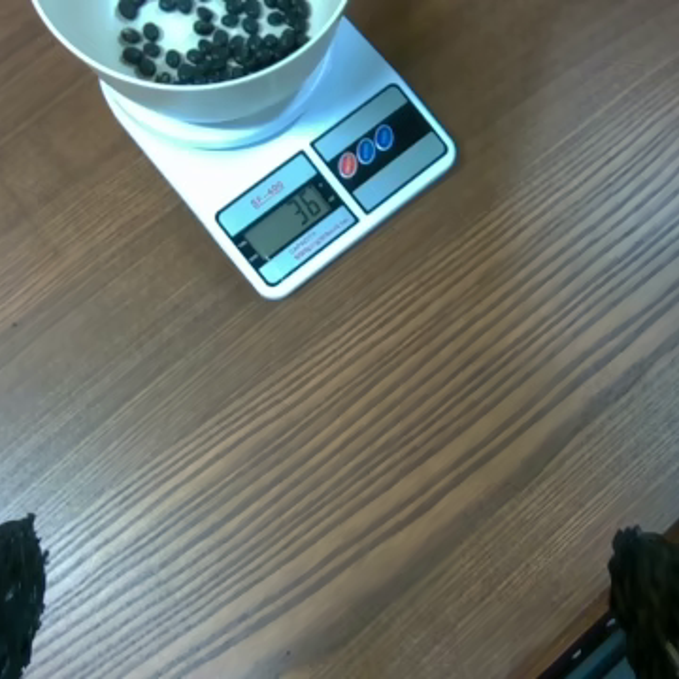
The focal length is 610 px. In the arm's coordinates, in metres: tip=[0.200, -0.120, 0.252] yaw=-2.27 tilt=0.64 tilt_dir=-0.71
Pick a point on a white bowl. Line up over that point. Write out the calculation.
White bowl: at (229, 95)
Where the gripper would land: (336, 482)
Error right in the picture ≈ -0.054 m
Error up in the picture ≈ 0.185 m
Picture right, in the arm's axes = (cos(yaw), sin(yaw)) = (cos(-2.27), sin(-2.27)) = (-0.644, -0.765)
Picture up, in the arm's axes = (-sin(yaw), cos(yaw)) = (0.765, -0.644)
Move = error right × picture right + error up × picture up = -0.054 × (-0.644, -0.765) + 0.185 × (0.765, -0.644) = (0.176, -0.078) m
Target = tip + move = (0.200, -0.120) + (0.176, -0.078) = (0.376, -0.198) m
Length of the move = √(0.176² + (-0.078)²) = 0.193 m
Lined up before moving (within 0.02 m)? 0.193 ≥ 0.02, so no
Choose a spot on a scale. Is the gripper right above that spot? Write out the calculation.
Scale: at (291, 182)
Where the gripper would land: (336, 482)
Error right in the picture ≈ -0.029 m
Error up in the picture ≈ 0.174 m
Picture right, in the arm's axes = (cos(yaw), sin(yaw)) = (cos(-2.27), sin(-2.27)) = (-0.644, -0.765)
Picture up, in the arm's axes = (-sin(yaw), cos(yaw)) = (0.765, -0.644)
Move = error right × picture right + error up × picture up = -0.029 × (-0.644, -0.765) + 0.174 × (0.765, -0.644) = (0.152, -0.090) m
Target = tip + move = (0.200, -0.120) + (0.152, -0.090) = (0.352, -0.210) m
Length of the move = √(0.152² + (-0.090)²) = 0.177 m
Lined up (within 0.02 m)? 0.177 ≥ 0.02, so no
